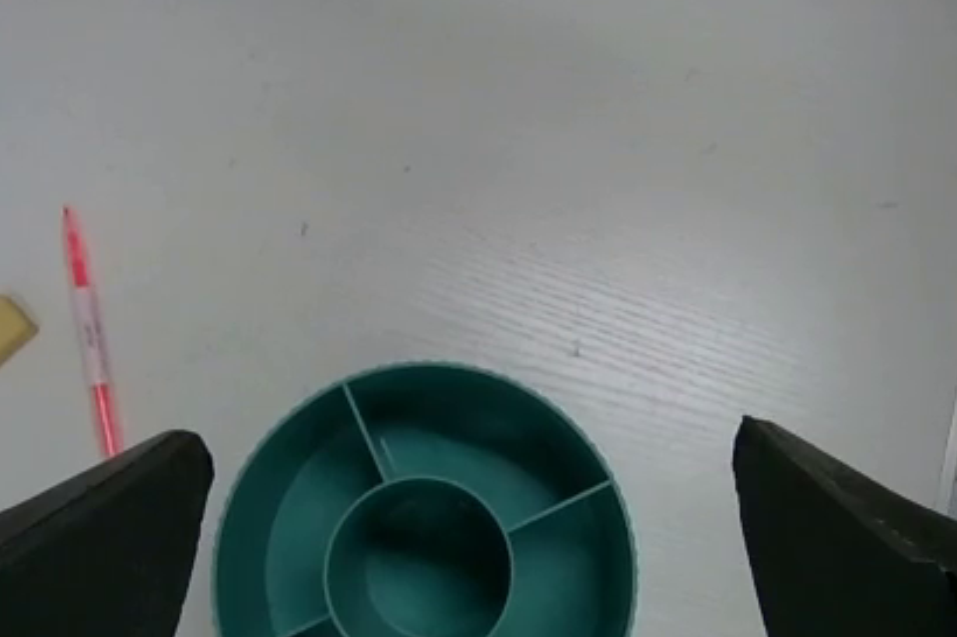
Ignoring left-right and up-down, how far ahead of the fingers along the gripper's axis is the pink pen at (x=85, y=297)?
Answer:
The axial distance from the jaws to the pink pen at (x=85, y=297) is 21.2 centimeters.
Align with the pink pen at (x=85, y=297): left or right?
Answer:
For alignment with the pink pen at (x=85, y=297), the direction of travel is left.
